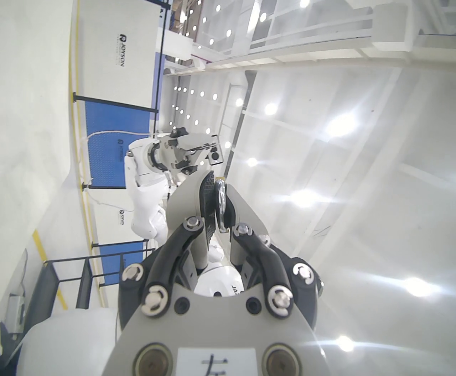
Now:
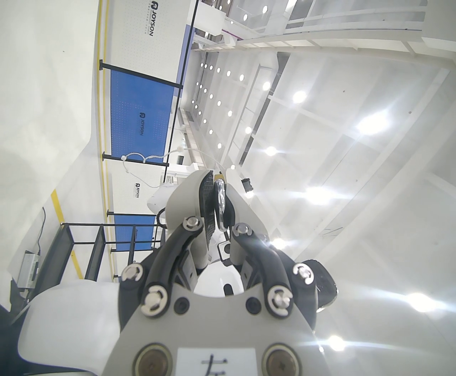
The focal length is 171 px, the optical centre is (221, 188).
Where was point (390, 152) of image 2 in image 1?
[360, 149]
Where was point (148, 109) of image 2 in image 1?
[126, 135]
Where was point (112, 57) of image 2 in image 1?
[85, 89]
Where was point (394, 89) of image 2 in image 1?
[354, 92]
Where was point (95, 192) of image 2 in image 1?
[77, 224]
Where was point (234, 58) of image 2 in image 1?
[206, 79]
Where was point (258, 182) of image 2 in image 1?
[244, 192]
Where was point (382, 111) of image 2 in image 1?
[347, 113]
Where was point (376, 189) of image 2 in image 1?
[354, 185]
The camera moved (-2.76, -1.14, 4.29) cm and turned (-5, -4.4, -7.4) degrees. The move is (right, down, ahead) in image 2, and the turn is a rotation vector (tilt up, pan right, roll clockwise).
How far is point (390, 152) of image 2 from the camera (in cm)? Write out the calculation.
In image 1: (360, 149)
Lens distortion: too large to triangulate
Estimated depth ≈ 462.3 cm
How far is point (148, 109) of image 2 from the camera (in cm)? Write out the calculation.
In image 1: (126, 135)
Lens distortion: small
Without the rotation = (126, 135) rotated by (5, 4.4, 7.4) degrees = (148, 109)
Shift in x = 148 − 148 = 0 px, too small to triangulate
Estimated depth ≈ 287.1 cm
